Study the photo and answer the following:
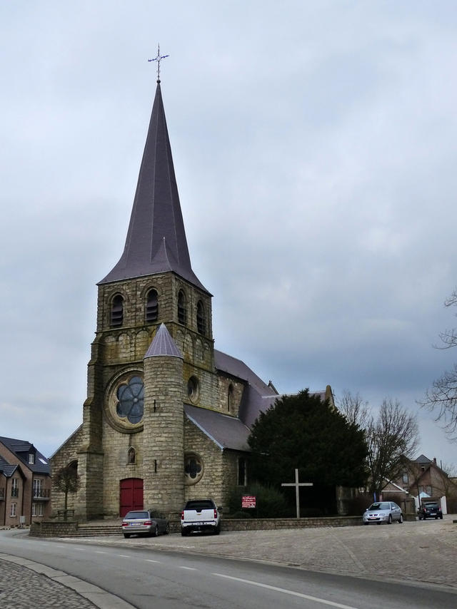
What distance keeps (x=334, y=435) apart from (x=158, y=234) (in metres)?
16.5

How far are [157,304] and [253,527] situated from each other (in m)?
14.8

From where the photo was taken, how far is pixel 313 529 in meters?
28.5

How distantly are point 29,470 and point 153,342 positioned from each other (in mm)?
32257

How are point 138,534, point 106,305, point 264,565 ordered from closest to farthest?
point 264,565, point 138,534, point 106,305

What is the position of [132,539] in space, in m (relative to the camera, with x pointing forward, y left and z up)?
(26.66, 3.75, -9.18)

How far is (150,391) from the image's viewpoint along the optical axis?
1422 inches

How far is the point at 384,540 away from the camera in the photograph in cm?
1986

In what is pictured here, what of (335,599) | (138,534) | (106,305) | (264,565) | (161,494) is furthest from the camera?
(106,305)

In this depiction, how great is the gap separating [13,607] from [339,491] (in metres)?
37.3

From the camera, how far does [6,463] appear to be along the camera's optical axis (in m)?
62.7

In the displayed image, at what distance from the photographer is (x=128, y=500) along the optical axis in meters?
37.6

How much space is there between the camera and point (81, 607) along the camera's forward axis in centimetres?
858

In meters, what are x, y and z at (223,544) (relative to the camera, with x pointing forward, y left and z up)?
(21.45, 0.17, -7.55)

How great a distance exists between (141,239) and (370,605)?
117 ft

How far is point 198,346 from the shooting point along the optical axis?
136 ft

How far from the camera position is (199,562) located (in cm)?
1566

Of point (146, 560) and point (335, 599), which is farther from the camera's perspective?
point (146, 560)

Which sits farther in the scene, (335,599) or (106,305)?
(106,305)

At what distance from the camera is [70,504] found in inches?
1529

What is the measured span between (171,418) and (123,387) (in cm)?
514

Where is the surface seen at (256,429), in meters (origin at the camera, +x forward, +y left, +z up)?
(38.62, -1.59, -7.09)

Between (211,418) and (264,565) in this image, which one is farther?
(211,418)
